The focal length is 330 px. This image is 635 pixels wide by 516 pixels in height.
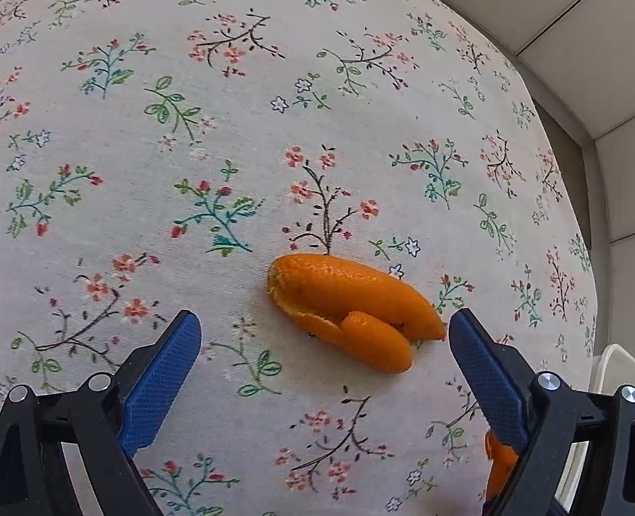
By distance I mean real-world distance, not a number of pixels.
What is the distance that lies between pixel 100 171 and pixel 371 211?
0.133 metres

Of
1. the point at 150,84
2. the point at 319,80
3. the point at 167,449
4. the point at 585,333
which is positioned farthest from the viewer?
the point at 585,333

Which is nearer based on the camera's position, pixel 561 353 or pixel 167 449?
pixel 167 449

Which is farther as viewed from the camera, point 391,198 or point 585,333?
point 585,333

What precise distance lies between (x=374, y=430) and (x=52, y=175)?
0.191 metres

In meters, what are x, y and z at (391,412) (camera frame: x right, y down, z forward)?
(0.035, 0.075, 0.143)

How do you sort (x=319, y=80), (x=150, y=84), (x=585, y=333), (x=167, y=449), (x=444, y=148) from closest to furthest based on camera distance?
(x=167, y=449)
(x=150, y=84)
(x=319, y=80)
(x=444, y=148)
(x=585, y=333)

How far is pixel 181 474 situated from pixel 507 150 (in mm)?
291

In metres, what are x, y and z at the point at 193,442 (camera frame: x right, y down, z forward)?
(-0.051, 0.077, 0.113)

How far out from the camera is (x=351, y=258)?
6.04 inches

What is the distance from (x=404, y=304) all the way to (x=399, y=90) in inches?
5.22

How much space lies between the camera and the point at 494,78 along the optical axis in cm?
23.0

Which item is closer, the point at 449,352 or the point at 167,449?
the point at 167,449

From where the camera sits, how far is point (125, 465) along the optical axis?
4.8 centimetres

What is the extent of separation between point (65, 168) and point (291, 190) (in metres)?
0.111

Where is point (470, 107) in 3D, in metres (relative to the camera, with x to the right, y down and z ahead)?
(0.114, -0.109, 0.207)

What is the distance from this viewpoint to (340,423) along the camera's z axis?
5.32 inches

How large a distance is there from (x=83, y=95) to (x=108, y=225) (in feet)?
0.248

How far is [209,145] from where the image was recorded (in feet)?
0.463

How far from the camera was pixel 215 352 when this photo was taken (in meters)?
0.126

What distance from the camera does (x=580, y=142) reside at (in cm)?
77.4

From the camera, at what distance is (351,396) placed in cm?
14.0

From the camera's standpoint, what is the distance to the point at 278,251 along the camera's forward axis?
5.64 inches
